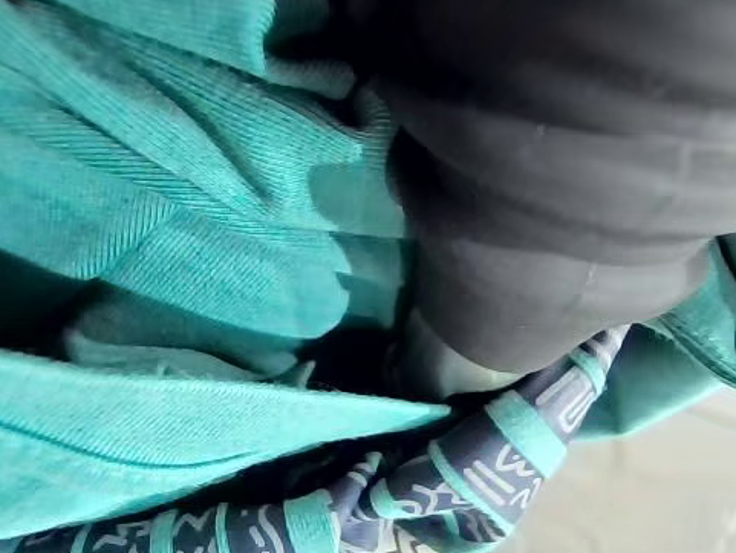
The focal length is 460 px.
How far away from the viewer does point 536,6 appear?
0.051 metres

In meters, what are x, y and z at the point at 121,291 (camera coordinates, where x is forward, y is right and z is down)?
(0.079, -0.040, 0.003)

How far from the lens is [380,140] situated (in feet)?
0.230

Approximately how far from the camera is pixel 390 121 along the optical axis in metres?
0.070

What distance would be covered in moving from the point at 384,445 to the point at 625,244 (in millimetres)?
56

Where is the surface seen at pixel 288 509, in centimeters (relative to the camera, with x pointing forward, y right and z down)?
(8.2, -1.4, 4.1)

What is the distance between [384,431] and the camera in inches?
3.35

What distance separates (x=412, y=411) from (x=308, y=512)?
0.025m

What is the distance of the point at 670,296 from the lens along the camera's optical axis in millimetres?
67

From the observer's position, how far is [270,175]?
69 mm

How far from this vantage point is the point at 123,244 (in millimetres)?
75

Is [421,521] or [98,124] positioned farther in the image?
[421,521]

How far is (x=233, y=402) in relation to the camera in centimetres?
7.1

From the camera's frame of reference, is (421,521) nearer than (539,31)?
No

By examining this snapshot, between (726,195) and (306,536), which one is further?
(306,536)

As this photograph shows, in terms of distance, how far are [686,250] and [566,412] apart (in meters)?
0.034

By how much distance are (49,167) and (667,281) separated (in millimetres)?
91

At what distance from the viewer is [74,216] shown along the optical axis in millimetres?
72

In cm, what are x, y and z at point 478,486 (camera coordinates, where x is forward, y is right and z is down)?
(7.9, 1.9, 3.7)

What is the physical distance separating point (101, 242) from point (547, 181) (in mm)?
66

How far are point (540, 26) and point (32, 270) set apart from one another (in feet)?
0.265
